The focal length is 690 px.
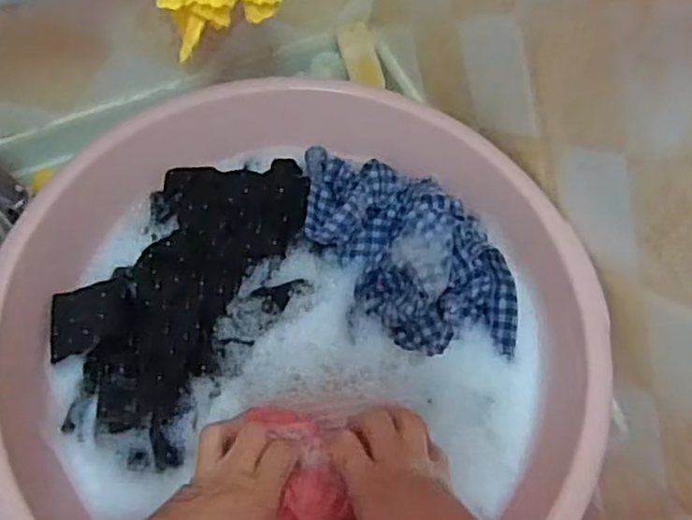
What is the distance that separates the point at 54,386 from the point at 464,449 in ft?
1.075

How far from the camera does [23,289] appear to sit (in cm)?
52.5

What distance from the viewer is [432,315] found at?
0.530 meters

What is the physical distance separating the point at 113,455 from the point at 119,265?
169mm

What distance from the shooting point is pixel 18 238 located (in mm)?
528

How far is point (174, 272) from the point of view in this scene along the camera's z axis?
0.559 m

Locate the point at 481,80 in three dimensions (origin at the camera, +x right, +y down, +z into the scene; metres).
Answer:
(0.128, -0.170, 0.652)

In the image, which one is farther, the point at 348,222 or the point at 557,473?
the point at 348,222

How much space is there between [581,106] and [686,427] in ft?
0.875

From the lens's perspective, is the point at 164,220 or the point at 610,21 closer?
the point at 610,21

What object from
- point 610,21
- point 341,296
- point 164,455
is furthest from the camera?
point 341,296

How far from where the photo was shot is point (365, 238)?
60.4 cm

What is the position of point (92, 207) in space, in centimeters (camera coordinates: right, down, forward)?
(-21.4, -4.4, 57.8)

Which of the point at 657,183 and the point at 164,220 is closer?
the point at 657,183

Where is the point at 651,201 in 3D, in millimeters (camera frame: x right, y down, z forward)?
(213, -41, 481)

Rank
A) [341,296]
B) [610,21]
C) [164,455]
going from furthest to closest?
[341,296] → [164,455] → [610,21]

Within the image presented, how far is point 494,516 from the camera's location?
52.1 cm

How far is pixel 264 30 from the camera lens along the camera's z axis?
78.0 centimetres

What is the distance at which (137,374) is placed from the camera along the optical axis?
1.788 ft

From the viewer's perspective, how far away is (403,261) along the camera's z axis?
0.542m

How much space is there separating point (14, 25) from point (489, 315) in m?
0.523

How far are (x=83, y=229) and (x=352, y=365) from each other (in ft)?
0.827

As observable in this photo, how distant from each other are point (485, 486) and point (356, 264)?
0.211 m
